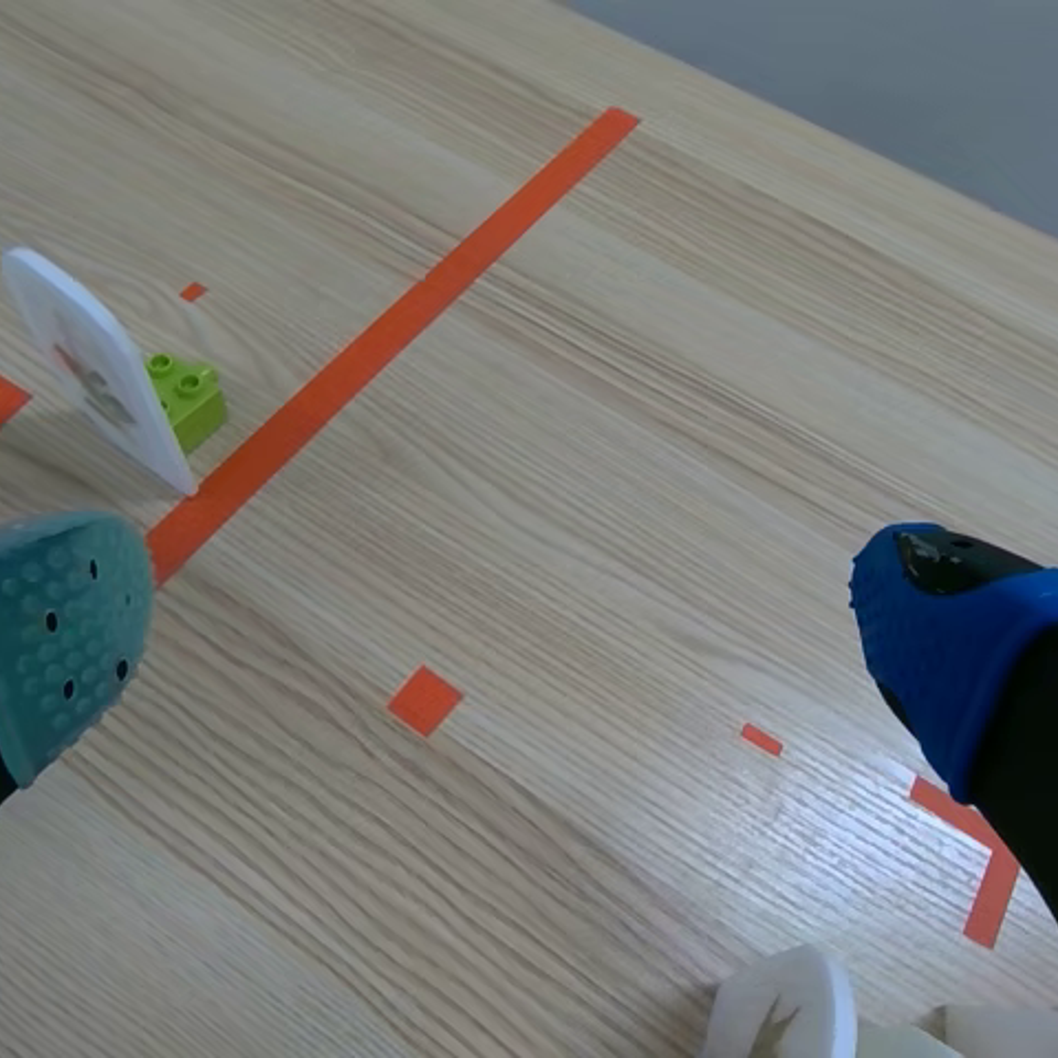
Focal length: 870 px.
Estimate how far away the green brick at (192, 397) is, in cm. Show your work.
True size ≈ 3.5 cm
Edge pixels: (175, 355), (208, 436)
Size in pixels = sqrt((208 - 175)^2 + (436 - 355)^2) = 87 px
Distance from the camera = focal length * true size / size in pixels = 870 * 3.5 / 87 = 35.0 cm
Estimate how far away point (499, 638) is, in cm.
31.8
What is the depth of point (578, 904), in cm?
27.7
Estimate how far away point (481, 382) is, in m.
0.374
